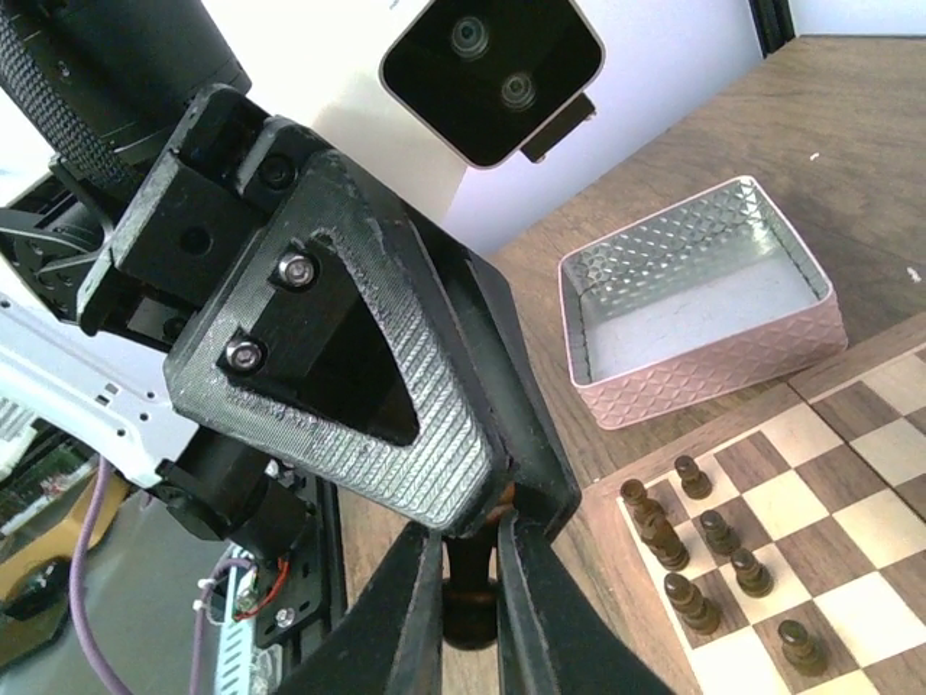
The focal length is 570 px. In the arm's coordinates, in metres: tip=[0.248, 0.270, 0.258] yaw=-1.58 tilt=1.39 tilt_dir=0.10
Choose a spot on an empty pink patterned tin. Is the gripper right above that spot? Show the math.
Empty pink patterned tin: pixel (725, 362)
Going straight down, the gripper lands at: (469, 551)
Error right in the picture: about 0.074 m
Error up in the picture: about 0.232 m
Picture right, in the arm's axes = (cos(yaw), sin(yaw)) = (cos(-1.58), sin(-1.58)) = (-0.009, -1.000)
Picture up, in the arm's axes = (-sin(yaw), cos(yaw)) = (1.000, -0.009)
Move = error right * picture right + error up * picture up = 0.074 * (-0.009, -1.000) + 0.232 * (1.000, -0.009) = (0.231, -0.076) m
Target = tip + move = (0.248, 0.270) + (0.231, -0.076) = (0.479, 0.194) m
Distance to move = sqrt(0.231^2 + (-0.076)^2) = 0.243 m
Lined up (within 0.02 m)? 0.243 >= 0.02, so no
